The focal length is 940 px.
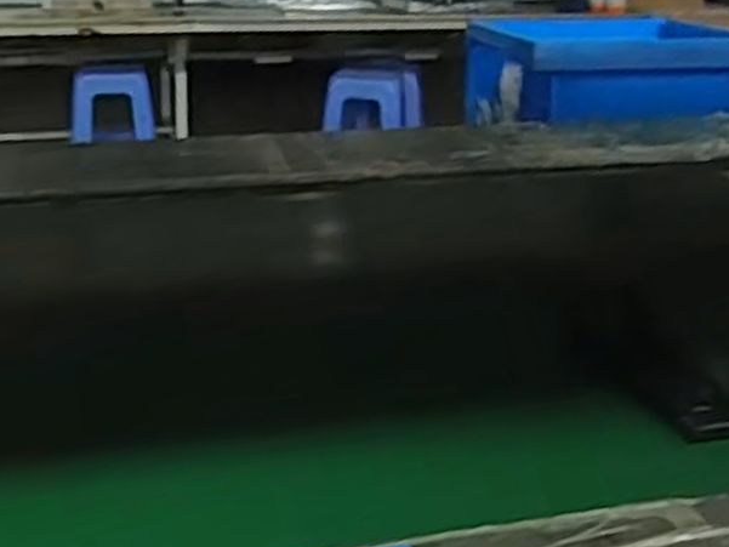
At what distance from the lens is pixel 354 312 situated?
1019 millimetres

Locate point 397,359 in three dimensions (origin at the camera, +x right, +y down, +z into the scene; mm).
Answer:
(33, 89, 1002)

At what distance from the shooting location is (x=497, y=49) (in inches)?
89.62

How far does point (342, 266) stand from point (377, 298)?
0.062 m

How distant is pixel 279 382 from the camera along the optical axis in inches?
40.26

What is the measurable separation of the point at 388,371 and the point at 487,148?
671 mm

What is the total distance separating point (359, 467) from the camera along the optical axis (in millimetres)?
981

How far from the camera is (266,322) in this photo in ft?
3.391

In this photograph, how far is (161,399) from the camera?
1015 millimetres

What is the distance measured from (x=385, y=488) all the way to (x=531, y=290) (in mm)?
252

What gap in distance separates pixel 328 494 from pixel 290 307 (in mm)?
201

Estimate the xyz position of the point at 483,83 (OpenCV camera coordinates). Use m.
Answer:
(0.305, -0.497, 2.431)

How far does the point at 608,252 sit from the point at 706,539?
39.9 cm

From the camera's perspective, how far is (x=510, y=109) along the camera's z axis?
231.9 centimetres

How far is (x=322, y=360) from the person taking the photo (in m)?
1.018

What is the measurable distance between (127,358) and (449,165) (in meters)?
0.645

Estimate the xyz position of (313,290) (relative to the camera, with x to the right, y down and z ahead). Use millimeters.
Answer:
(-57, 17, 1032)

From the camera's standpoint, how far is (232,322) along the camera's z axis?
103.5cm
